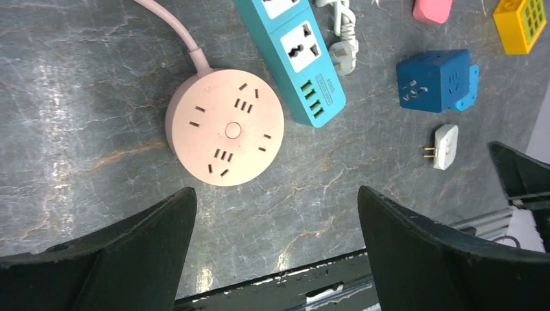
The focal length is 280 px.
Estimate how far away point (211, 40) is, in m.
0.237
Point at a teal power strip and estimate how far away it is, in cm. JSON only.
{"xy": [279, 19], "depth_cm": 23.0}
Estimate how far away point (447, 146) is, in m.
0.433
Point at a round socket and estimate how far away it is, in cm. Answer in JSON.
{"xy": [224, 113], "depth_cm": 22.9}
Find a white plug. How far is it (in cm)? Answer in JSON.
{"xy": [443, 148], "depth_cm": 42.7}
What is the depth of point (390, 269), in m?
0.105
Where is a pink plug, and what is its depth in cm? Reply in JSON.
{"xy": [430, 12], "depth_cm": 34.0}
